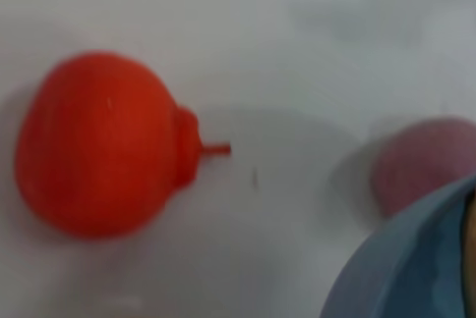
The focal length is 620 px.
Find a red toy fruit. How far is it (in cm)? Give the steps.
Position in the image: (109, 146)
Edges: (40, 217), (164, 87)
Apparent size = √((164 - 40)² + (217 - 87)²) = 180 px
Real size ≈ 7.7 cm
Depth = focal length · real size / apparent size = 620 · 7.7 / 180 = 26.5 cm
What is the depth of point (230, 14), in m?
0.341
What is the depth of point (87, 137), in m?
0.244
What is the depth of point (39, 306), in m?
0.277
